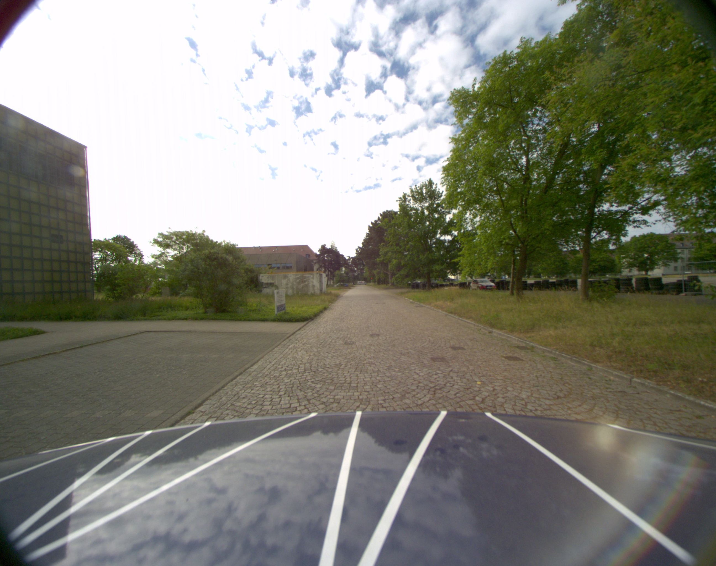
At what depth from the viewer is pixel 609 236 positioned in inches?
340

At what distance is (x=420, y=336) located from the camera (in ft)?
25.7

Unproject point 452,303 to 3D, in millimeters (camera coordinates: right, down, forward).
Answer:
(5163, 971, 14005)

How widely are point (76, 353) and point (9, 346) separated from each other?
2.73 metres

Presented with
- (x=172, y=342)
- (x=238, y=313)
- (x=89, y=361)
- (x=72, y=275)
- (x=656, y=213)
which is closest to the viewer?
(x=656, y=213)

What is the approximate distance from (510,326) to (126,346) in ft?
35.8

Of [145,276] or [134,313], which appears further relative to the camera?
[145,276]

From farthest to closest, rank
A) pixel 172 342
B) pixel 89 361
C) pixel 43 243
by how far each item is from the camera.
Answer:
pixel 43 243 → pixel 172 342 → pixel 89 361

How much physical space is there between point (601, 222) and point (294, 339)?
1075cm

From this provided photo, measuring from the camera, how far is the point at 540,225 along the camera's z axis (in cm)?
1033

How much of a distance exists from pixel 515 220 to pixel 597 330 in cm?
577

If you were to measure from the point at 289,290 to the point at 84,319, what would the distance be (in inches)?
608

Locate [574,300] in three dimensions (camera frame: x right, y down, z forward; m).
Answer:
(8.07, 0.57, 9.42)

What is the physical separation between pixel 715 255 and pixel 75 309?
18644 mm

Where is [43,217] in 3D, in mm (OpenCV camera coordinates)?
(-16979, -3631, 13495)

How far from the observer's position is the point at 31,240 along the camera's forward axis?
12964 mm

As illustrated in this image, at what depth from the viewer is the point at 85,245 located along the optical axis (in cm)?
1548

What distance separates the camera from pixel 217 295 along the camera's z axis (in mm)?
11047

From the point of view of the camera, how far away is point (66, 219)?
14.6m

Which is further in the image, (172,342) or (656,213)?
(172,342)

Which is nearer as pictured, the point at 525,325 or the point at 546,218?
the point at 525,325

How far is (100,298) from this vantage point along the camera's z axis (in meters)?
15.5

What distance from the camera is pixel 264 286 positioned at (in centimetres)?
2511
